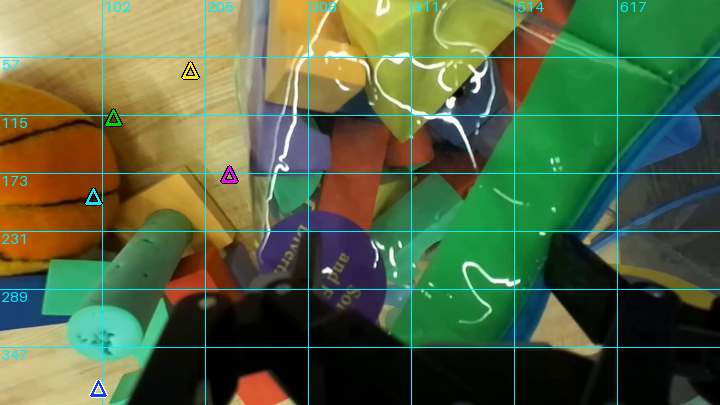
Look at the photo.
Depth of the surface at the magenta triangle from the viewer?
Approximately 35 centimetres
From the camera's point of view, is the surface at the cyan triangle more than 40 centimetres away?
No
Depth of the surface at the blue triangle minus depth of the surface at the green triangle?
Approximately 10 centimetres
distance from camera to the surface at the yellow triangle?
Approximately 31 centimetres
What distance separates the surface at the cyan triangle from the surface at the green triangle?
Approximately 7 centimetres
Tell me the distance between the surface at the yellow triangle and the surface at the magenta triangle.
Approximately 9 centimetres
